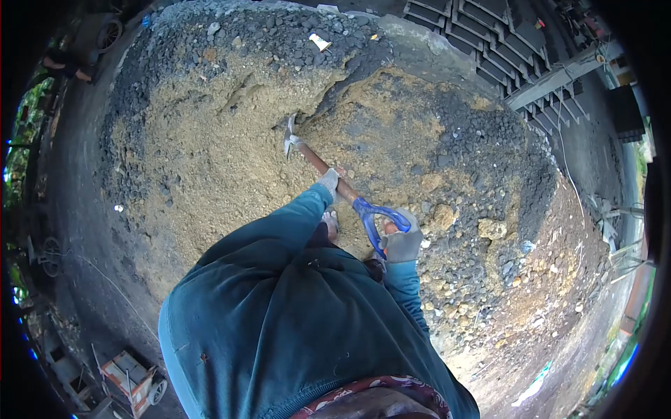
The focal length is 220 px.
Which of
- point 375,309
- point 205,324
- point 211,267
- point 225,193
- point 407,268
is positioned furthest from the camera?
point 225,193

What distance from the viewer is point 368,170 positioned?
1.339 metres

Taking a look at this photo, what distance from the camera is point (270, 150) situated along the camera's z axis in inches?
45.32

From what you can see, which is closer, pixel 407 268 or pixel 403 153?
pixel 407 268

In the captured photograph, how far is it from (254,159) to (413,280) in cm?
106.5

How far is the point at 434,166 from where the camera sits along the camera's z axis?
128.8 cm

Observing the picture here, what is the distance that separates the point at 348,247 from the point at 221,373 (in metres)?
1.247

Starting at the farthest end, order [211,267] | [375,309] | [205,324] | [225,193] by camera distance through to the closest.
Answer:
1. [225,193]
2. [375,309]
3. [211,267]
4. [205,324]

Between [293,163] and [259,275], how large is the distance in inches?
42.14

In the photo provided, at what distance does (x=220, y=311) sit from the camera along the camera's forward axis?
0.142 metres

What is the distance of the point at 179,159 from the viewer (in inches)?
44.51

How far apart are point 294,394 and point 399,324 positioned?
7.13 inches

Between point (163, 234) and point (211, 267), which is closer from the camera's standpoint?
point (211, 267)

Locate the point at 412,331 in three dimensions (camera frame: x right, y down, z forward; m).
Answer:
(0.106, 0.160, 0.240)

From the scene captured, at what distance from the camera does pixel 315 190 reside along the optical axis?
558mm

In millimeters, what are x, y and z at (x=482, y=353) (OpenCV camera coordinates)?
(1447, 1378, 1354)

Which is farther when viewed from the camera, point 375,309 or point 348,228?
point 348,228

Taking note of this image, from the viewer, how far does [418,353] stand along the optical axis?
0.192 meters

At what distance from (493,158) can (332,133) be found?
3.550ft

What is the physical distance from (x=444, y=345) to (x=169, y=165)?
254.4 cm

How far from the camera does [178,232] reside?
125.0 cm

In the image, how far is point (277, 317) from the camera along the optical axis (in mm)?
169

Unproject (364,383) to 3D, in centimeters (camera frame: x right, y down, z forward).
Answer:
(2.4, 13.0, 12.3)
